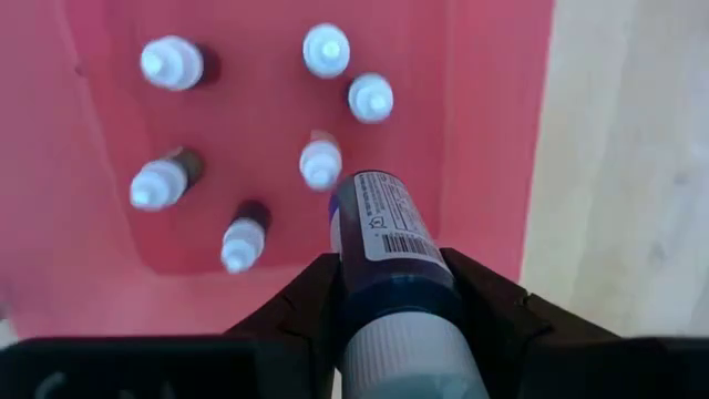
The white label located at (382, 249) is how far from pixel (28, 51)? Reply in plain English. Pixel (28, 51) and the white label located at (382, 249) sit about 7.0 inches from each other.
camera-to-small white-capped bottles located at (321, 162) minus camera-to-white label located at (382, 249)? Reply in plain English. The small white-capped bottles located at (321, 162) are farther from the camera than the white label located at (382, 249) by 2.3 inches.
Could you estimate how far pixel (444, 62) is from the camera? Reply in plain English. From the viewpoint of this photo, pixel (444, 62) is 6.9 inches away.
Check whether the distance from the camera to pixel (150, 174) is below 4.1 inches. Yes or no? No
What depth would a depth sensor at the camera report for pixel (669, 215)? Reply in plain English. The camera sees pixel (669, 215) at a depth of 8.8 inches.
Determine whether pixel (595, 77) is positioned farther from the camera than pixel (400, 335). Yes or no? Yes
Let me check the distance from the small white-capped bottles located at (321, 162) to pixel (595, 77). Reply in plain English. Going straight from the small white-capped bottles located at (321, 162) to pixel (595, 77) covers 6.1 inches.
